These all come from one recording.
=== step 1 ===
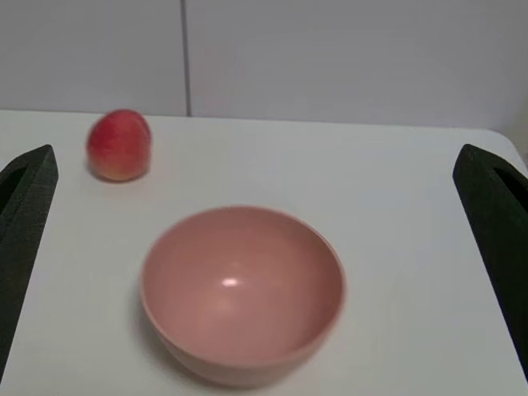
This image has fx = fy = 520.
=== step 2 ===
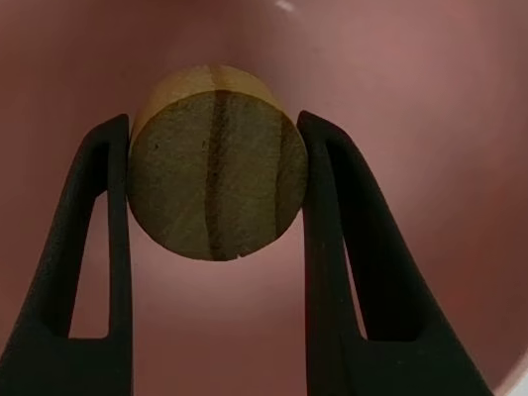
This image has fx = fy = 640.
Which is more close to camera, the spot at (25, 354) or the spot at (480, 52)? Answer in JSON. {"result": "spot at (25, 354)"}
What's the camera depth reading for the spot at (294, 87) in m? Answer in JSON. {"result_m": 0.194}
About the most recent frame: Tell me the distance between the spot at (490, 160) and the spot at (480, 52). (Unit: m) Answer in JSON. {"result_m": 0.027}
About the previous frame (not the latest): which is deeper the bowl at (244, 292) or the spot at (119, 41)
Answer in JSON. {"result": "spot at (119, 41)"}
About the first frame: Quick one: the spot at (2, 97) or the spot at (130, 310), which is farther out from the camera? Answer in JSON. {"result": "spot at (2, 97)"}
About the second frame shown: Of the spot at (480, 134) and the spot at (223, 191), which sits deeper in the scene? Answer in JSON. {"result": "spot at (480, 134)"}
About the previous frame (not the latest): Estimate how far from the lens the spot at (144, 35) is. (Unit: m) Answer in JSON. {"result_m": 0.599}
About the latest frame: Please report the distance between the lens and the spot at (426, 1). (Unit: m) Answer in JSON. {"result_m": 0.173}
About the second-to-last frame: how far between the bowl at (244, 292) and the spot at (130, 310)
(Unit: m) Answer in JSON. {"result_m": 0.099}
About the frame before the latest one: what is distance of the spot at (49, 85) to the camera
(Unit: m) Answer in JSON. {"result_m": 0.645}
